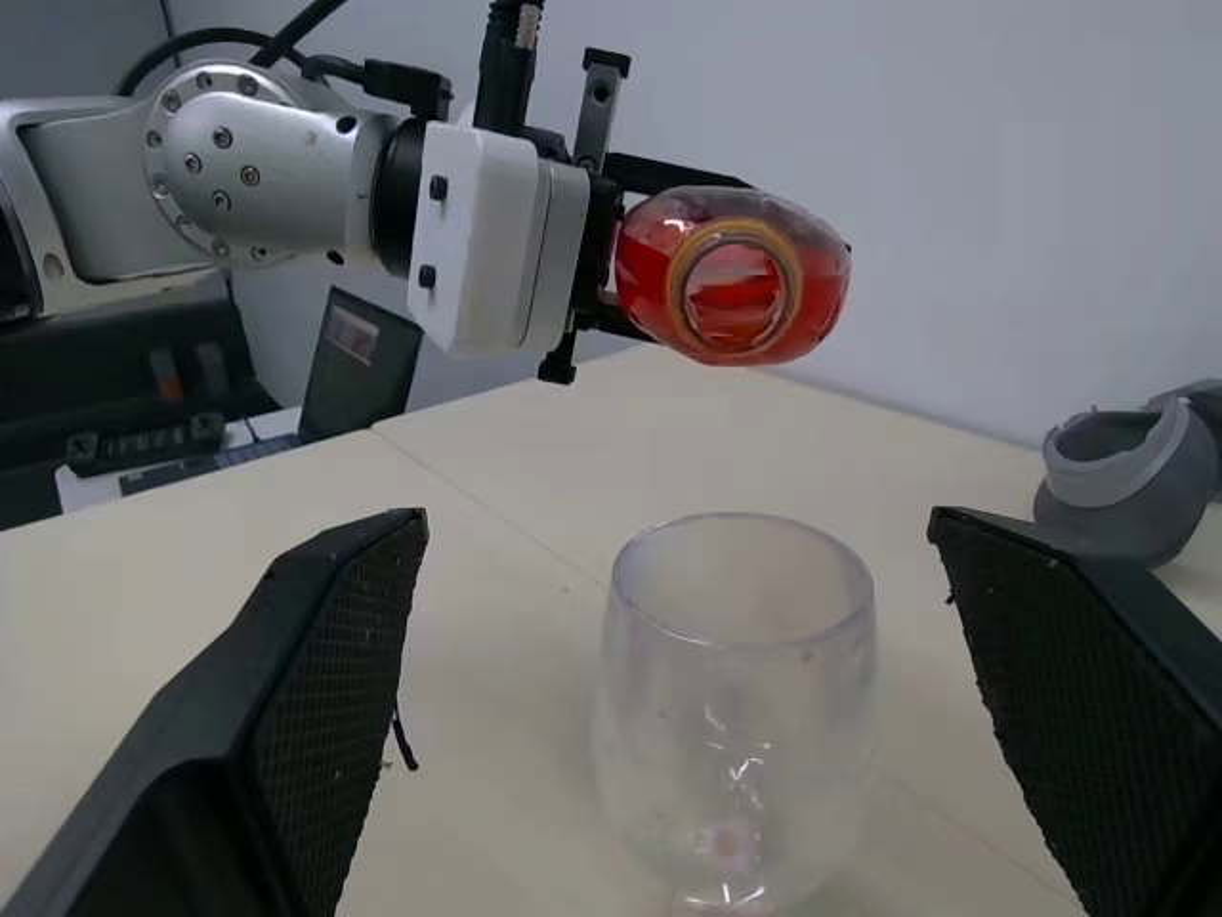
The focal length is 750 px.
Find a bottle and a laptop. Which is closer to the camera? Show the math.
Bottle: at (732, 276), depth ≈ 17.2 cm
Laptop: at (367, 348), depth ≈ 99.7 cm
Compare the depths: 17.2 < 99.7
Answer: bottle
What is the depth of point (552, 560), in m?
0.495
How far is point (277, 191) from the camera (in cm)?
22.9
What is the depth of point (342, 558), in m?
0.077
